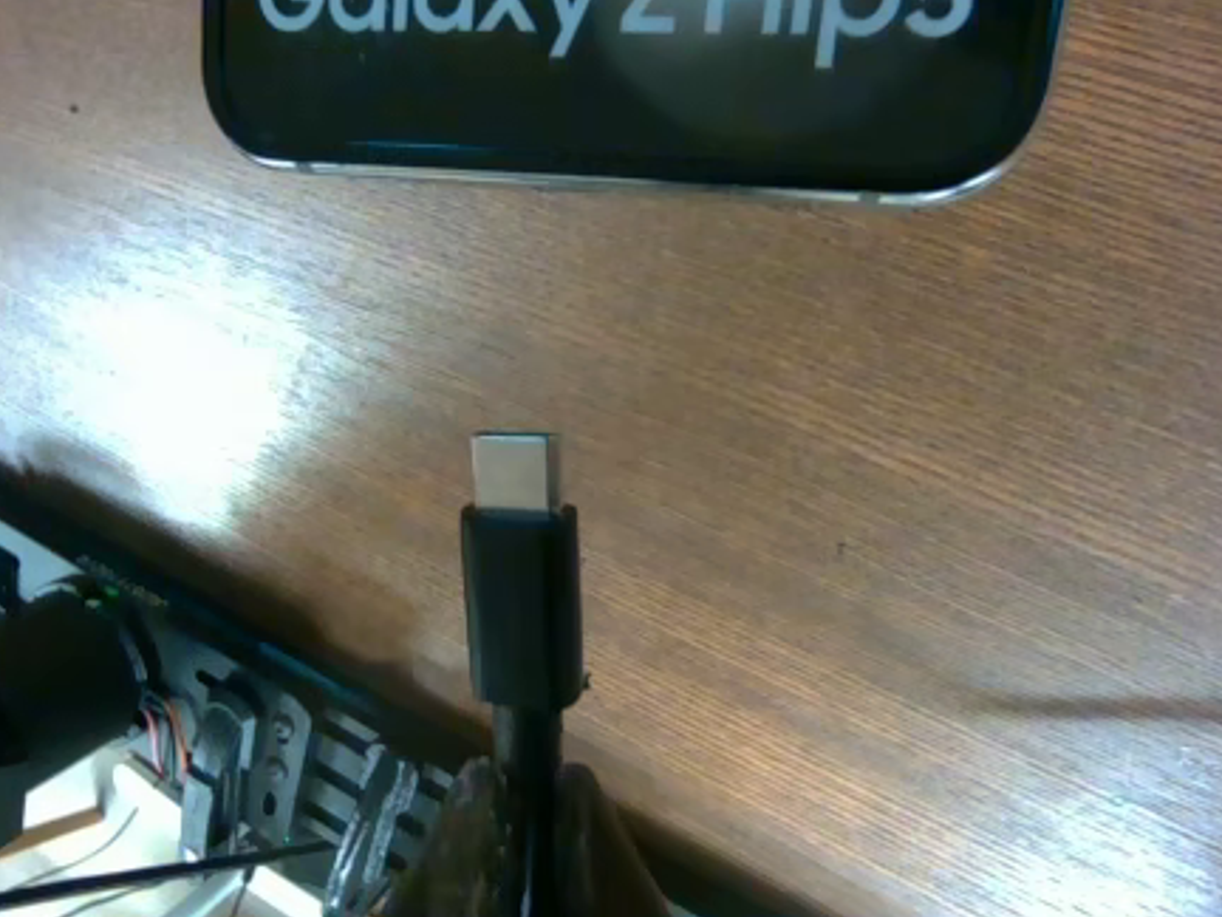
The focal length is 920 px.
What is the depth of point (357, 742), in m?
0.333
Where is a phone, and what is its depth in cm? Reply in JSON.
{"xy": [790, 77], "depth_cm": 6.8}
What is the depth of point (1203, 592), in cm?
22.4
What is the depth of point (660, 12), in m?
0.071
